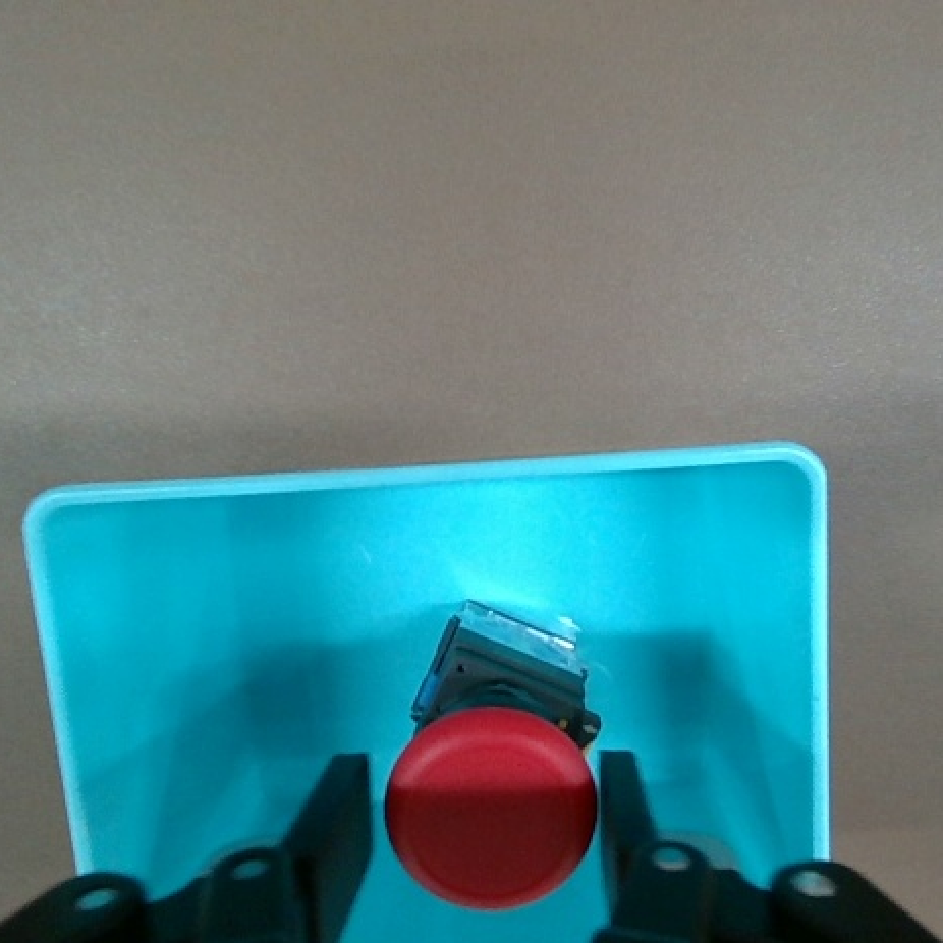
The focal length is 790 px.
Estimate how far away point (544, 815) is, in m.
0.14
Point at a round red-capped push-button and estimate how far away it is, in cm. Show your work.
Position in the image: (493, 789)
Endpoints: (397, 761), (583, 854)
Span in pixels = √((583 - 397)² + (854 - 761)²) = 208 px
True span ≈ 3.9 cm
Depth = focal length × true span / span in pixels = 790 × 3.9 / 208 = 14.8 cm
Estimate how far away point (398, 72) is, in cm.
19.7
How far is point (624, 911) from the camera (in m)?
0.10
